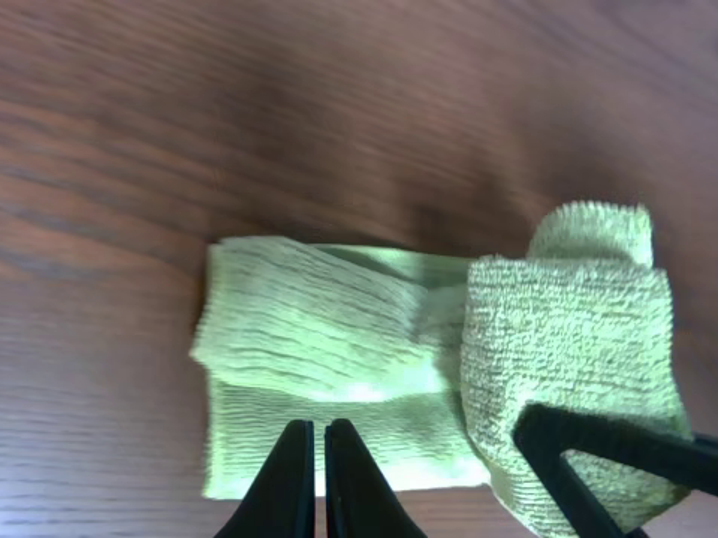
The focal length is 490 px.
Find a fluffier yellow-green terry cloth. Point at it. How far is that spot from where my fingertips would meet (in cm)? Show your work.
Where the fingertips would meet: pixel (307, 441), depth ~ 9.5 cm
Fluffier yellow-green terry cloth: pixel (400, 341), depth ~ 22.8 cm
Forward = object depth - fingertip depth = 22.8 - 9.5 = 13.3 cm
Right of the fingertips ~ 4.2 cm
Down from the fingertips ~ 0.0 cm
Total distance = sqrt(forward**2 + right**2 + down**2) = sqrt(13.3**2 + 4.2**2 + 0.0**2) = 13.9 cm
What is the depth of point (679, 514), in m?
0.305
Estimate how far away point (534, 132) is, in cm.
29.9
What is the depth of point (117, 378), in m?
0.196
